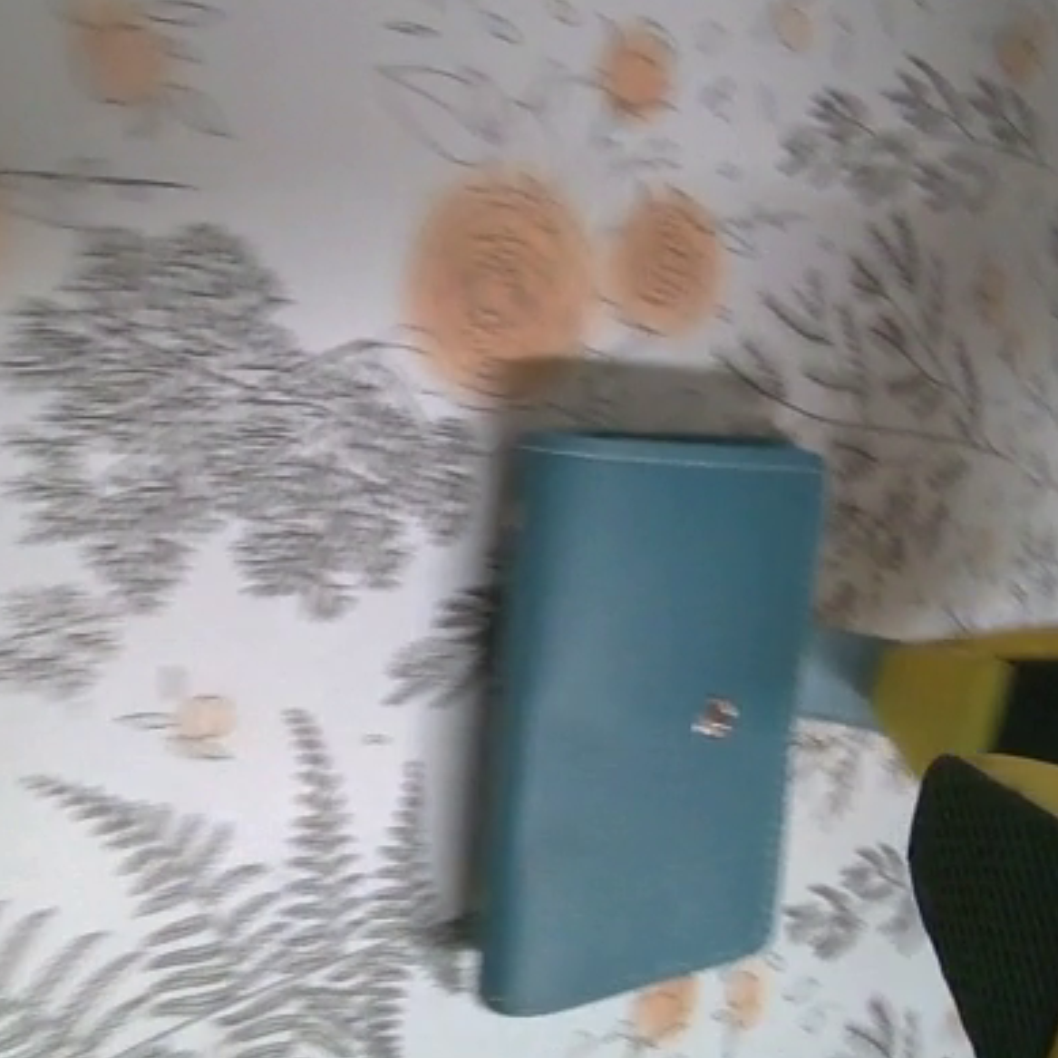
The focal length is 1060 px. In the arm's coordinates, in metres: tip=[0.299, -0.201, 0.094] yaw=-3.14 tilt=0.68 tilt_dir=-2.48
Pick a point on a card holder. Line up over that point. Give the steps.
Card holder: at (640, 722)
Spot straight below the gripper: (112, 627)
Offset right in the picture ≈ 0.091 m
Offset up in the picture ≈ -0.027 m
Picture right, in the arm's axes = (cos(yaw), sin(yaw)) = (cos(-3.14), sin(-3.14)) = (-1.000, -0.002)
Picture up, in the arm's axes = (-sin(yaw), cos(yaw)) = (0.002, -1.000)
Move = offset right × picture right + offset up × picture up = 0.091 × (-1.000, -0.002) + (-0.027) × (0.002, -1.000) = (-0.091, 0.027) m
New position = tip + move = (0.299, -0.201) + (-0.091, 0.027) = (0.208, -0.174) m
Length of the move = √((-0.091)² + 0.027²) = 0.095 m
Already lined up (within 0.02 m)? 0.095 ≥ 0.02, so no
